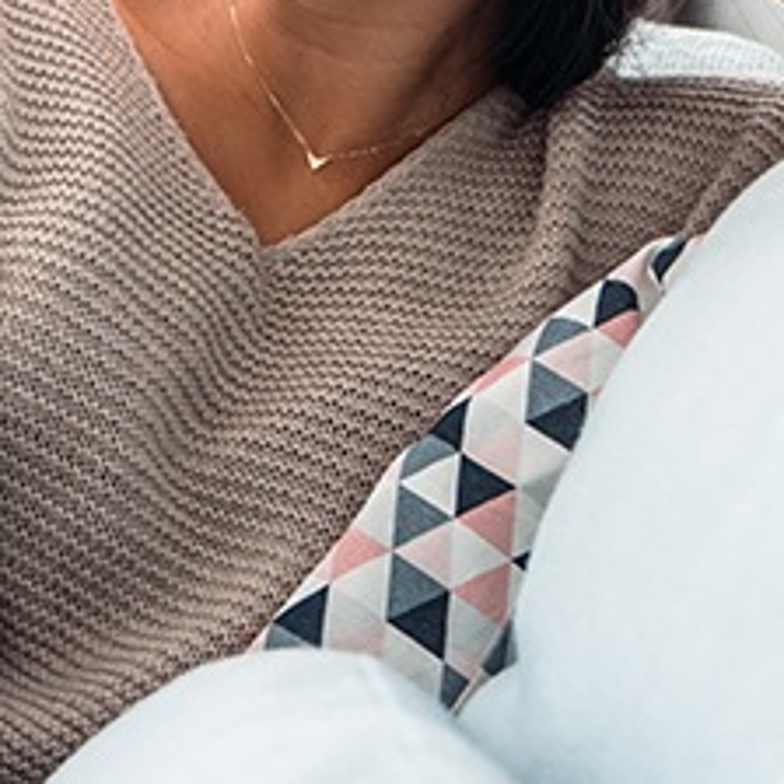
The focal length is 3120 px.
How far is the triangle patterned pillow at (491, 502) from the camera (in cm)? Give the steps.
Edge pixels: (691, 243), (375, 659)
Physical size ≈ 24.3 cm
Size in pixels = √((691 - 375)² + (659 - 243)²) = 522 px
Distance = focal length · physical size / size in pixels = 3120 · 24.3 / 522 = 145.2 cm
